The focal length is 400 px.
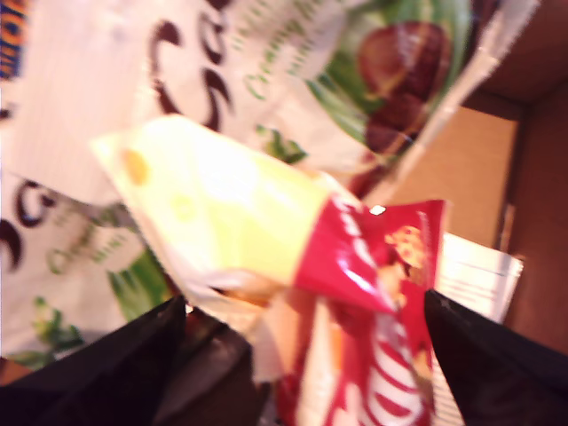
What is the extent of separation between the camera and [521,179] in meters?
0.182

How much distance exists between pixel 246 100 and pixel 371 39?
40 mm

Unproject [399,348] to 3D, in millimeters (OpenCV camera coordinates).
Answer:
(27, 32, 99)

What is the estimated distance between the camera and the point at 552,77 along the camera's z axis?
16.9 centimetres

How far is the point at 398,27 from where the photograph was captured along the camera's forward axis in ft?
0.375

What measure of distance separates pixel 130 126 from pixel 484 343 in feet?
0.329

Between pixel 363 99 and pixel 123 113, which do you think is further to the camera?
pixel 363 99

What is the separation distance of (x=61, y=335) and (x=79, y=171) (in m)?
0.056

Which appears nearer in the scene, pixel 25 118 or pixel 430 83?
pixel 25 118

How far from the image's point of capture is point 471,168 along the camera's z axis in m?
0.190

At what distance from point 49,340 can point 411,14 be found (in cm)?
14.4

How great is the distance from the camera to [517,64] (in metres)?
0.169

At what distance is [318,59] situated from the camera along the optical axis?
0.376ft

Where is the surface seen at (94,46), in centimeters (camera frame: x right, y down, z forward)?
(-4.4, -3.8, 9.0)

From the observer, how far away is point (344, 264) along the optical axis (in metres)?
0.089

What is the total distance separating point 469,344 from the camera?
0.339 ft

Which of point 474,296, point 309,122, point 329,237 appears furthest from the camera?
point 474,296

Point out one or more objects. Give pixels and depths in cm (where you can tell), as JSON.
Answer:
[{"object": "Galaxy bag", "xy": [267, 80], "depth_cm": 11.2}, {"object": "red bag", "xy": [373, 265]}]
